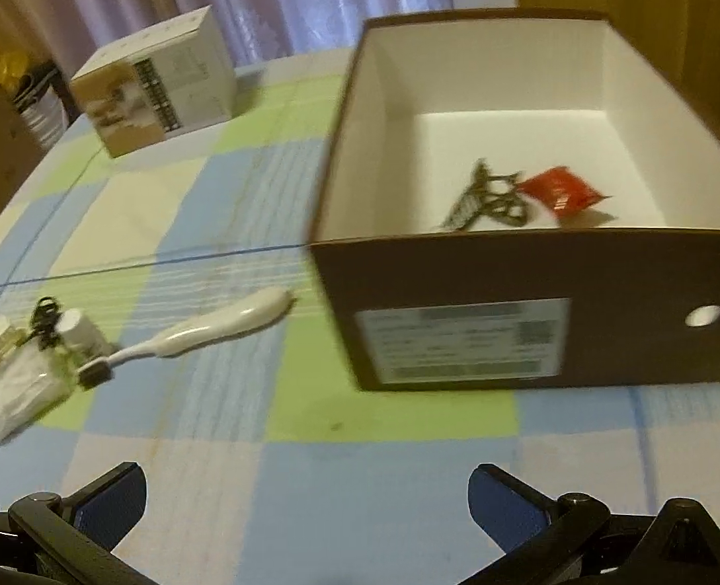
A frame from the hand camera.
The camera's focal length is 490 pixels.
The distance between the lens and pixel x=69, y=160 is 644 millimetres.
As far as I can tell, pixel x=158, y=147 is 592 millimetres from the camera.
The distance from the camera to pixel x=20, y=119 is 1233 millimetres.
The image puts pixel x=380, y=268 at a depth of 218 millimetres.
The camera's distance to pixel x=38, y=197 comes out to 590 millimetres.
In the real scene, pixel x=158, y=147 and pixel x=20, y=119 are separated by 1087 millimetres, point to point.
